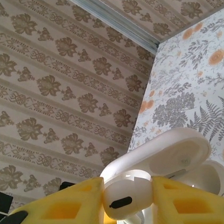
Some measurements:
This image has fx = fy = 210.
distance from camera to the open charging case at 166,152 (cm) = 9.1
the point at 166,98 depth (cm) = 58.8
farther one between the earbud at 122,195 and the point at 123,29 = point at 123,29
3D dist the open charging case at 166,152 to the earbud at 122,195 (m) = 0.026
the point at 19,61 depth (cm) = 62.1
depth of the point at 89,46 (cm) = 71.9
